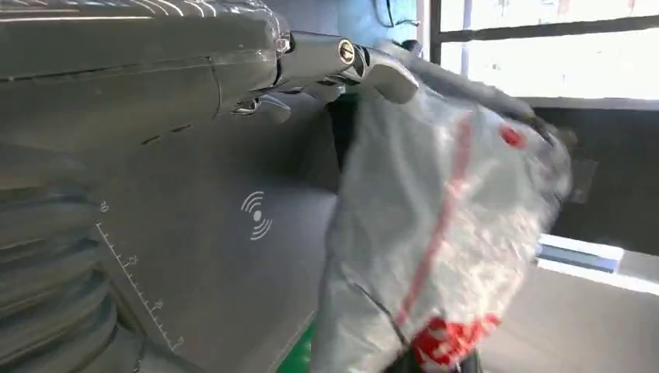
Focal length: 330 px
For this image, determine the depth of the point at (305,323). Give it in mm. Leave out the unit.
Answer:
423
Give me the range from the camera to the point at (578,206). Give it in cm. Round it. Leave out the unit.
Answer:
28
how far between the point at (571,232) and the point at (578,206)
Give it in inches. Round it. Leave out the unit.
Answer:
1
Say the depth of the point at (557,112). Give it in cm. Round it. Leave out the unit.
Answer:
26
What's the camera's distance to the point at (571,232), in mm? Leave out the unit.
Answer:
290
